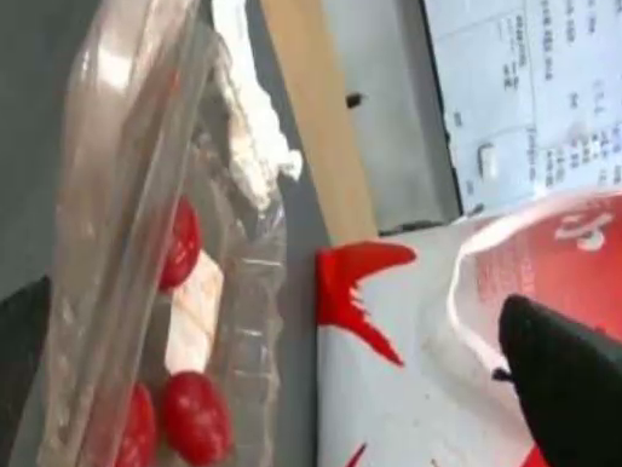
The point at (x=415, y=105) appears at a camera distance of 11 ft.
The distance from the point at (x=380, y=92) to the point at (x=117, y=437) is 11 ft.
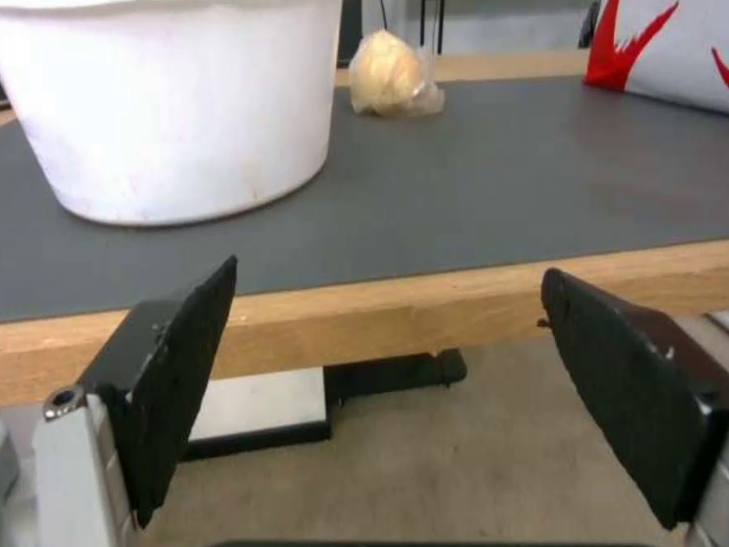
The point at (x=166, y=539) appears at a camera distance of 3 ft.
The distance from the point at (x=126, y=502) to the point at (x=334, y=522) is 3 ft.
